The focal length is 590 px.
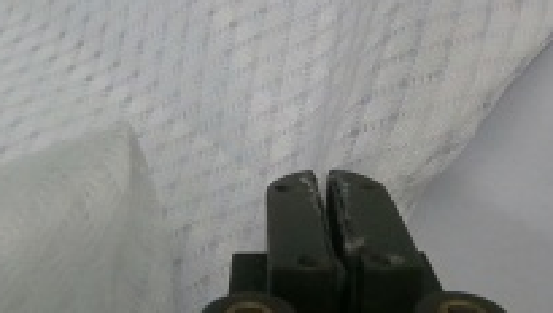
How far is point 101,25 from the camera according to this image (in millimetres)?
166

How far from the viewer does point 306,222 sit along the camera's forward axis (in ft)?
0.285

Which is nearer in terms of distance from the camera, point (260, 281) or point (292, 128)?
point (260, 281)

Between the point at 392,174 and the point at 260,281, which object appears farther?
the point at 392,174

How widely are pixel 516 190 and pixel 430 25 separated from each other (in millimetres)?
39

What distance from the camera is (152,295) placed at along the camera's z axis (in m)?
0.116

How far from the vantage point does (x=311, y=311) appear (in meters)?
0.075

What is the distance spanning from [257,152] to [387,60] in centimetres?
3.3

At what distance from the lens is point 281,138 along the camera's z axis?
0.413ft

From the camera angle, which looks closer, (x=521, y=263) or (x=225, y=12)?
(x=521, y=263)

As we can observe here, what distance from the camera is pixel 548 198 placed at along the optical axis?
12.1 centimetres

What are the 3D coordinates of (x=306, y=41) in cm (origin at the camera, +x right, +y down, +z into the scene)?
(0.7, -2.6, 13.8)

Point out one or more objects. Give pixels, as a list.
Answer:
- mesh cloth (257, 31)

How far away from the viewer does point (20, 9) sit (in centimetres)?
17.7

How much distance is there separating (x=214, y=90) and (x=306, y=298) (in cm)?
7.6

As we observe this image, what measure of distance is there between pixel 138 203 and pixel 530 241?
0.271 feet

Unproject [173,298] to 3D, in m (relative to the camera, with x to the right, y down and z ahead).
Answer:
(-0.020, 0.028, 0.114)

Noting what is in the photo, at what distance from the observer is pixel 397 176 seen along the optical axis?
0.109 metres
